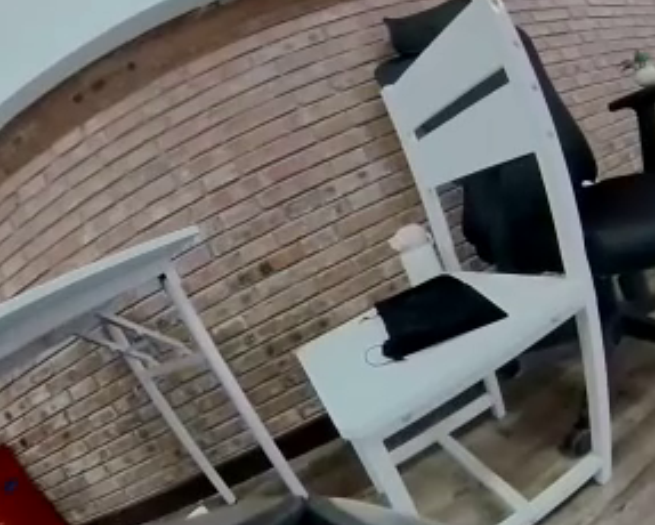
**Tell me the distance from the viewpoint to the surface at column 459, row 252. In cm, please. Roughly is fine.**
109 centimeters

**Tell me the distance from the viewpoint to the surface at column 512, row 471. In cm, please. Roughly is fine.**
60 centimeters

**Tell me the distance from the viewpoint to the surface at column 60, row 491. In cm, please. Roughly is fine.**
87 centimeters

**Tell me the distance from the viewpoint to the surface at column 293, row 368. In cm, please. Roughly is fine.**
102 centimeters

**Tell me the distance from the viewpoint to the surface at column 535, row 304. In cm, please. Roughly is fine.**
41 centimeters

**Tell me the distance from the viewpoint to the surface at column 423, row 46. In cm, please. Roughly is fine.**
93 centimeters

